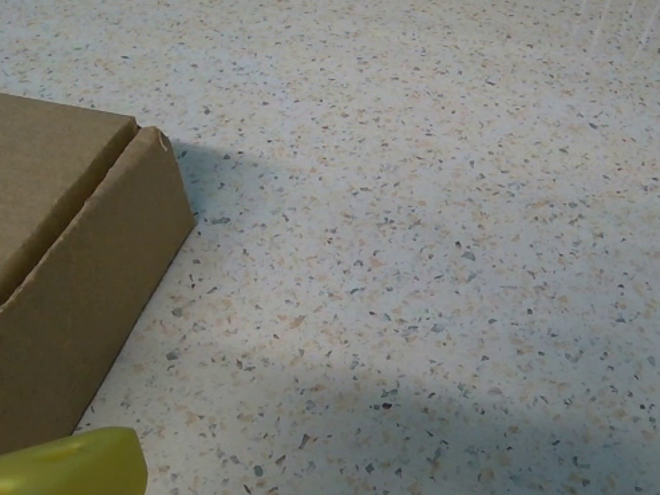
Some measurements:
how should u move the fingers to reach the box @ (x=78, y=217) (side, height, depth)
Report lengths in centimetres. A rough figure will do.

9 to the left; 2 up; 7 forward

